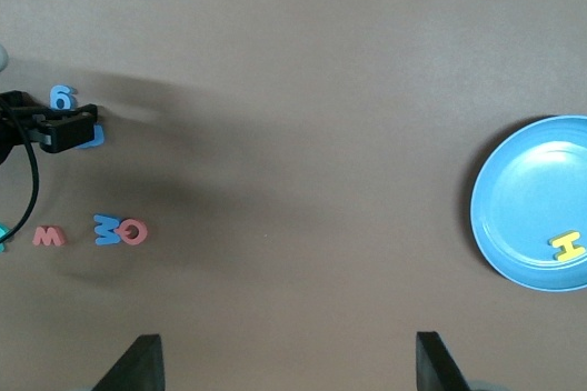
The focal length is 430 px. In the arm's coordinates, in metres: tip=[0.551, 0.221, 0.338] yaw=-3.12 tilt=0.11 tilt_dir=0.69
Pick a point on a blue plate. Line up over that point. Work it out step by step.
Blue plate: pixel (565, 202)
Where the gripper would land: (331, 180)
Offset right in the picture ≈ 0.264 m
Offset up in the picture ≈ -0.023 m
Picture right, in the arm's axes = (cos(yaw), sin(yaw)) = (cos(-3.12), sin(-3.12)) = (-1.000, -0.022)
Picture up, in the arm's axes = (-sin(yaw), cos(yaw)) = (0.022, -1.000)
Move = offset right × picture right + offset up × picture up = 0.264 × (-1.000, -0.022) + (-0.023) × (0.022, -1.000) = (-0.265, 0.017) m
New position = tip + move = (0.551, 0.221) + (-0.265, 0.017) = (0.286, 0.238) m
Distance to move = √((-0.265)² + 0.017²) = 0.266 m
Lined up before the move (within 0.02 m)? 0.266 ≥ 0.02, so no
